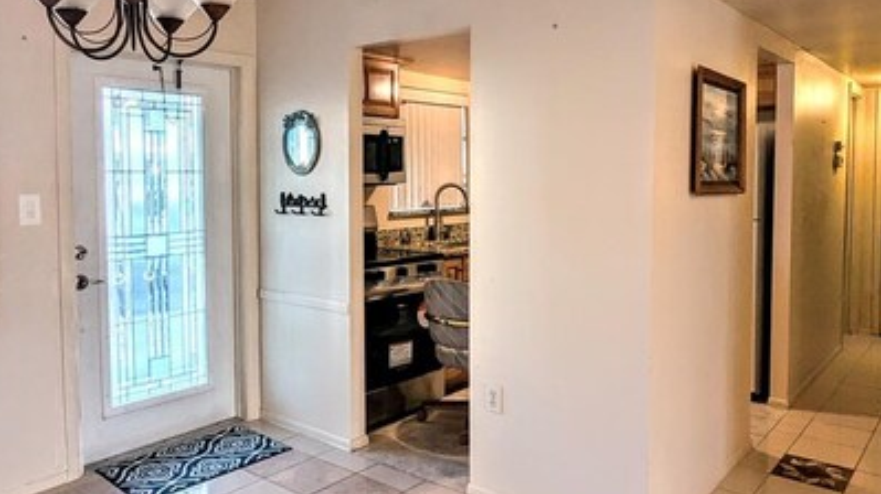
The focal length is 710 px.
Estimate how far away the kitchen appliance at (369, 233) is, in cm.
426.6
